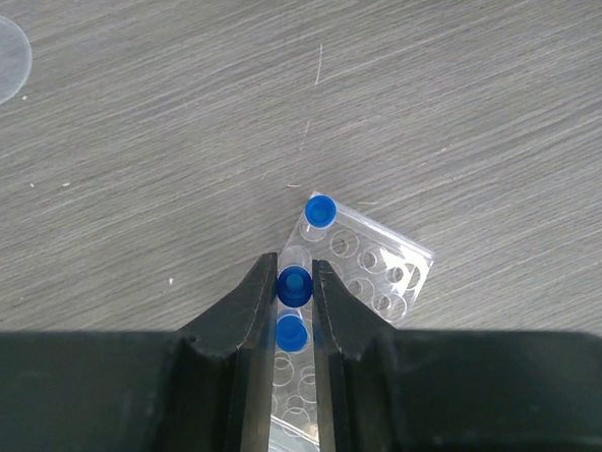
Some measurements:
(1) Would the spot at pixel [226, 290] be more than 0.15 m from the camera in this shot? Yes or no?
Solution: yes
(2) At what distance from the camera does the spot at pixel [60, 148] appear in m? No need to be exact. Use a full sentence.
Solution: Looking through the camera, the spot at pixel [60, 148] is about 0.25 m away.
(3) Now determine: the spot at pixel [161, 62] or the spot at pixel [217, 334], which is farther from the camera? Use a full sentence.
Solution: Comparing the spot at pixel [217, 334] and the spot at pixel [161, 62], the more distant object is the spot at pixel [161, 62].
